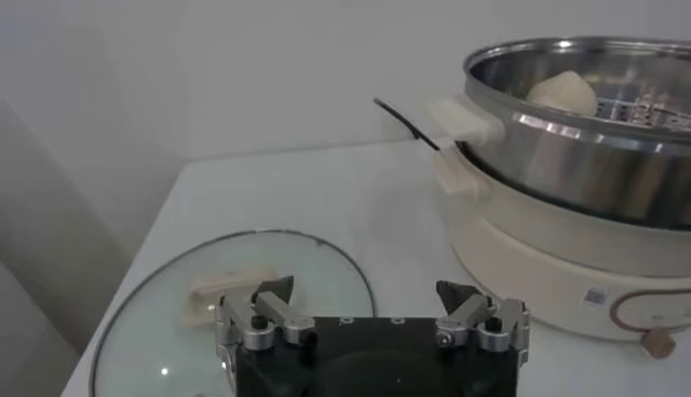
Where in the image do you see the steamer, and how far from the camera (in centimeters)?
(x=583, y=140), 26.3 cm
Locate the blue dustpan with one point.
The camera can't see the blue dustpan from here.
